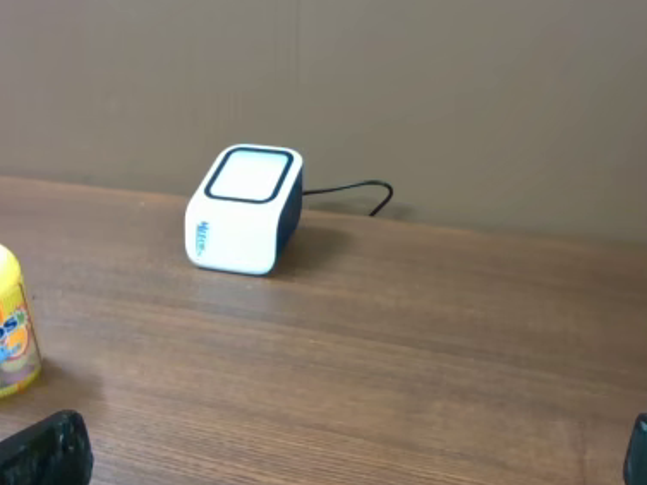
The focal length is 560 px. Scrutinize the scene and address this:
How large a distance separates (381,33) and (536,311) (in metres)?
0.321

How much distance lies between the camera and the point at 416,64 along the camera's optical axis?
57.9 cm

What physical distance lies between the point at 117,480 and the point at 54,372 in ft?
0.387

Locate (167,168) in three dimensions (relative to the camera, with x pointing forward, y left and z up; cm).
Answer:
(71.6, 19.6, 9.4)

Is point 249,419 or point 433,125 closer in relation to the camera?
point 249,419

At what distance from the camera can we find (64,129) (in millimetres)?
730

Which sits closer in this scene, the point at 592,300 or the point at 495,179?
the point at 592,300

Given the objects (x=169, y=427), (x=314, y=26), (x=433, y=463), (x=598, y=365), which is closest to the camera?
(x=433, y=463)

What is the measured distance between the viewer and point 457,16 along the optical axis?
548mm

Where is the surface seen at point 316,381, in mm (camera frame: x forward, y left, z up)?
(391, 4, -97)

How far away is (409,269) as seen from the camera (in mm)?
536

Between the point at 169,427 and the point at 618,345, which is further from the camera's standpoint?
the point at 618,345

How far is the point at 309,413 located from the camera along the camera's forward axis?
1.185 feet

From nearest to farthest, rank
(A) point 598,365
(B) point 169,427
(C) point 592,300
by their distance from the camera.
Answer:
1. (B) point 169,427
2. (A) point 598,365
3. (C) point 592,300

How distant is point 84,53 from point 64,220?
20.4cm

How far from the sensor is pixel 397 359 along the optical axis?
0.412m

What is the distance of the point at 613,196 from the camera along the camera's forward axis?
1.896ft

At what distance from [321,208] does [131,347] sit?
1.028 feet

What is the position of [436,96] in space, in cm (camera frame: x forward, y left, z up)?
(58.6, -12.2, 15.6)

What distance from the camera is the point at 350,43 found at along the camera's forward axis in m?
0.588

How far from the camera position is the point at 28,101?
0.727 meters

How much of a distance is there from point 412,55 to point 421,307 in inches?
10.69

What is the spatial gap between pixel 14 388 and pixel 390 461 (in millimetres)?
249
